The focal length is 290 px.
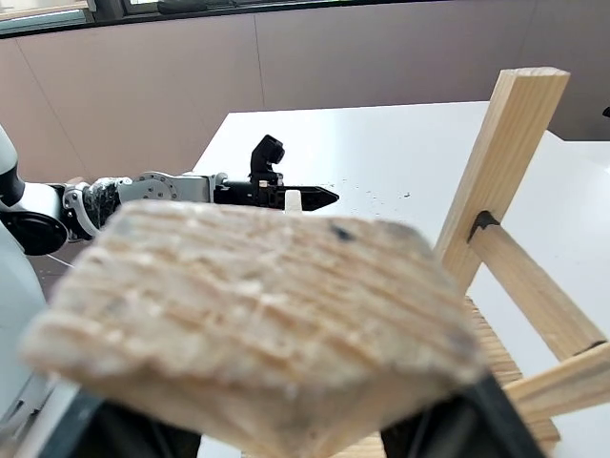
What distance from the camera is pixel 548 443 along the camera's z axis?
21.2 centimetres

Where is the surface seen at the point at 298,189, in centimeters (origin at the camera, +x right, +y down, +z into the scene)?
(0.0, -6.7, 34.5)

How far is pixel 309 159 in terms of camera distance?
60.9 cm

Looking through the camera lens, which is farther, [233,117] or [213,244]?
[233,117]

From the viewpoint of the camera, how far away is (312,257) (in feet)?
0.204

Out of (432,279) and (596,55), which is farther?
(596,55)

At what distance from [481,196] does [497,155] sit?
3.0 cm

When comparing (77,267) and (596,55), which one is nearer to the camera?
(77,267)

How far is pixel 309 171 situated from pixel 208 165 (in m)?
0.220

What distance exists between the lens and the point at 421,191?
492 millimetres

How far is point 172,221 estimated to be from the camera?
65 mm

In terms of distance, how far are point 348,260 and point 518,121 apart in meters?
0.196

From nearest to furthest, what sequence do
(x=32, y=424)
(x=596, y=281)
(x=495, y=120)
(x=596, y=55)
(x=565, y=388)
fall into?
(x=565, y=388), (x=495, y=120), (x=32, y=424), (x=596, y=281), (x=596, y=55)

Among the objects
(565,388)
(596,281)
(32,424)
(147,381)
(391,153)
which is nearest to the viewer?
(147,381)

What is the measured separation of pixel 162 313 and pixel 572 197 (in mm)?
615

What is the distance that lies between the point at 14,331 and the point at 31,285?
0.054m

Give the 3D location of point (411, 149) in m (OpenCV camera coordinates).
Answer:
(0.239, -0.204, 0.613)

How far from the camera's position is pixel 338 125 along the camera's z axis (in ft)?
2.437

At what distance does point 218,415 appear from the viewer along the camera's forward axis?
0.182 ft

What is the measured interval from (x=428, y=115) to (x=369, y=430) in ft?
2.770

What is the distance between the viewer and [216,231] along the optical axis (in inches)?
2.53

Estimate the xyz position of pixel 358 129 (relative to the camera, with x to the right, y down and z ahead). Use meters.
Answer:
(0.149, -0.286, 0.713)

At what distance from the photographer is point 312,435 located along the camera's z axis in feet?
0.206
